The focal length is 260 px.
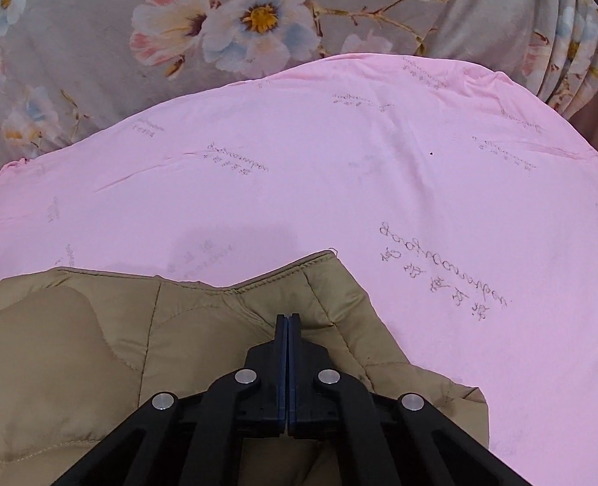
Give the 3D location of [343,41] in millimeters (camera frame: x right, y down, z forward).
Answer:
(89, -397, 408)

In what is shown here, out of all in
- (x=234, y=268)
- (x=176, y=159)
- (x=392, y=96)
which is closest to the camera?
(x=234, y=268)

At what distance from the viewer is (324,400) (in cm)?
7.2

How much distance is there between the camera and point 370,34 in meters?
0.387

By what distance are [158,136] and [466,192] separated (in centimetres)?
41.1

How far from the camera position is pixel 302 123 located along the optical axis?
1.025ft

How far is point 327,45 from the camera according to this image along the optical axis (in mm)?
418

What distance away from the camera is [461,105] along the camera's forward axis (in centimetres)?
35.3

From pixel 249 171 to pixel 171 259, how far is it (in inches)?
4.63

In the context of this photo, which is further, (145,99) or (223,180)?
(145,99)

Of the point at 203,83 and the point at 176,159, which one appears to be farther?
the point at 203,83

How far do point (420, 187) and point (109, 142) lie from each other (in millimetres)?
518

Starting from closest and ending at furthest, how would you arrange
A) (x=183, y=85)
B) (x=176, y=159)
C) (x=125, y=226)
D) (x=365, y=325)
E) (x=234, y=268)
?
(x=365, y=325), (x=234, y=268), (x=125, y=226), (x=176, y=159), (x=183, y=85)

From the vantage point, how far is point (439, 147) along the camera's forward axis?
25.3 cm

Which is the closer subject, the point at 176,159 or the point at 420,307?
the point at 420,307

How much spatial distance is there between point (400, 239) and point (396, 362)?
9.0 cm

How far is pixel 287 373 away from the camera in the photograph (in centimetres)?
8.5

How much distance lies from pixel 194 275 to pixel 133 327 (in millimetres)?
60

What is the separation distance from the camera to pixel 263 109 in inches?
13.93

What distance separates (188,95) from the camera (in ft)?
1.456

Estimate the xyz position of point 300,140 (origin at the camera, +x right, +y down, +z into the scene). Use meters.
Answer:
(0.003, -0.115, 0.285)

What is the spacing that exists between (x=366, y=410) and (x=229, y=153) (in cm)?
29.1

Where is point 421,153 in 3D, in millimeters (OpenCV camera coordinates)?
(128, -95, 245)
